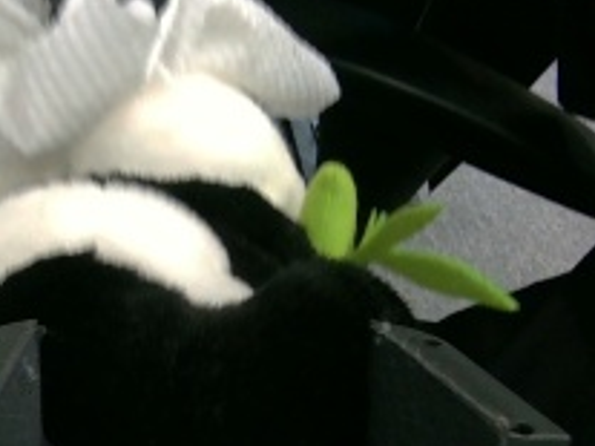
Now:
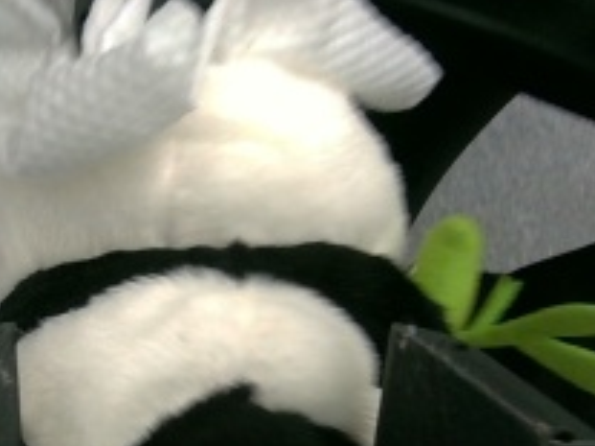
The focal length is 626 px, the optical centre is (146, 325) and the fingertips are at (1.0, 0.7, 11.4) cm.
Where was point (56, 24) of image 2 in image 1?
[35, 22]
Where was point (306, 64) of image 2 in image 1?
[241, 84]
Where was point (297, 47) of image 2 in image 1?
[235, 71]
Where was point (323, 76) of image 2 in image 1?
[252, 93]
